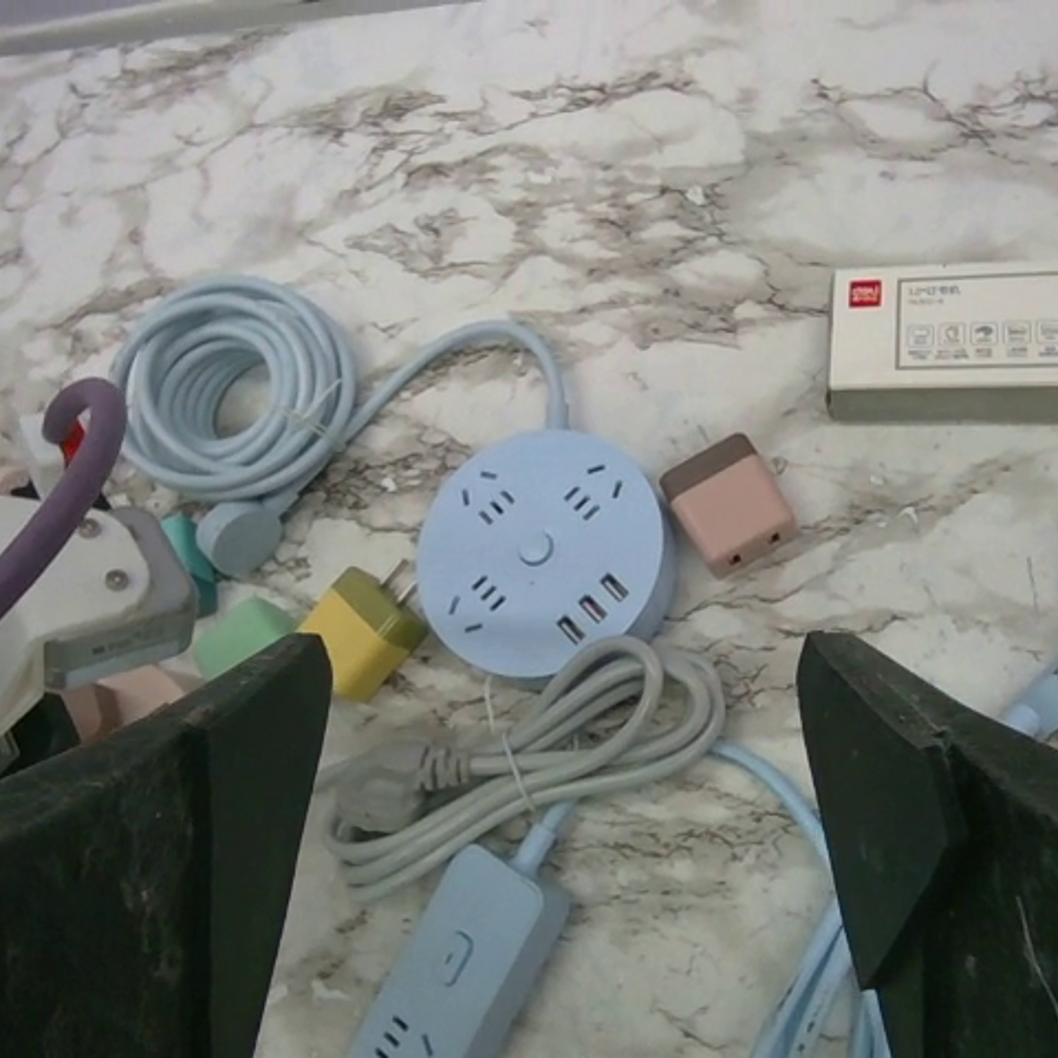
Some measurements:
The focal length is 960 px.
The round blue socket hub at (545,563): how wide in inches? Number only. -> 4.3
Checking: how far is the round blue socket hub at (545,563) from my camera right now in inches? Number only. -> 15.4
